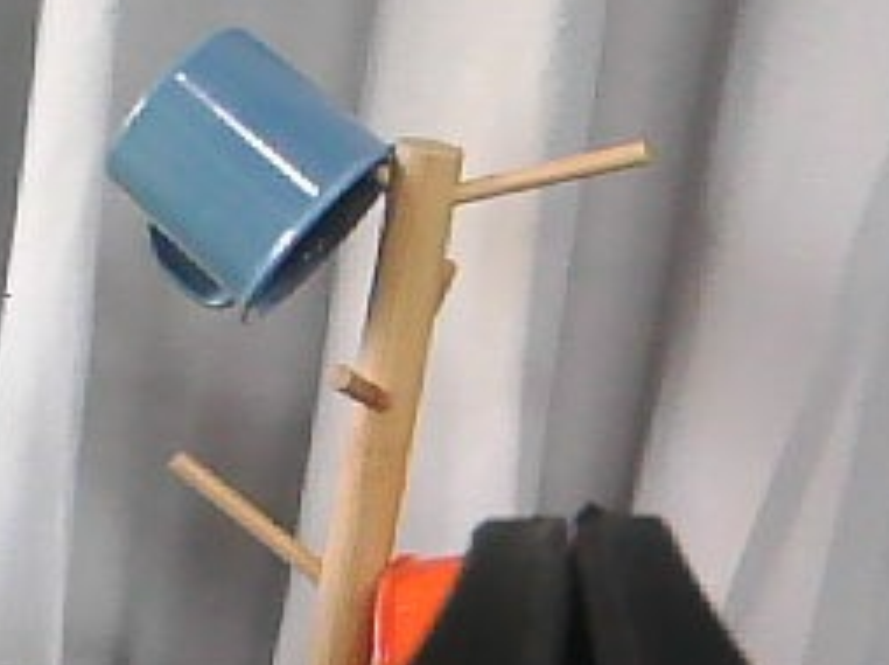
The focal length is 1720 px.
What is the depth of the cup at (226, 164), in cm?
54.2
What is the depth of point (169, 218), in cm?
54.7
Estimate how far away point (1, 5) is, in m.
0.700
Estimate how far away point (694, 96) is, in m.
0.663
